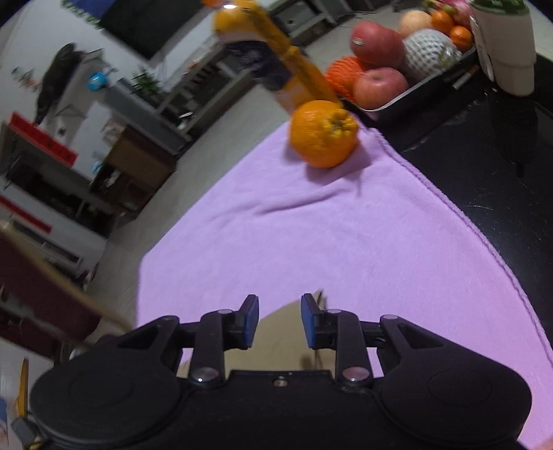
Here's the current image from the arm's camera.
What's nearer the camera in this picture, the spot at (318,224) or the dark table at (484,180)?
dark table at (484,180)
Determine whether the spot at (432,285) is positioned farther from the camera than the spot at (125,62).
nope
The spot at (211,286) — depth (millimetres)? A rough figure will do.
417
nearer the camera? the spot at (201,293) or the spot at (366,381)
spot at (366,381)
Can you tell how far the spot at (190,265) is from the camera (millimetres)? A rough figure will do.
487
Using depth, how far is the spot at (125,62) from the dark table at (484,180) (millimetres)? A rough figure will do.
2536
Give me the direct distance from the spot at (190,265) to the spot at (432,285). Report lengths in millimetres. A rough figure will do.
426
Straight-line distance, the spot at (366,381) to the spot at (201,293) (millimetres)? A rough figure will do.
410
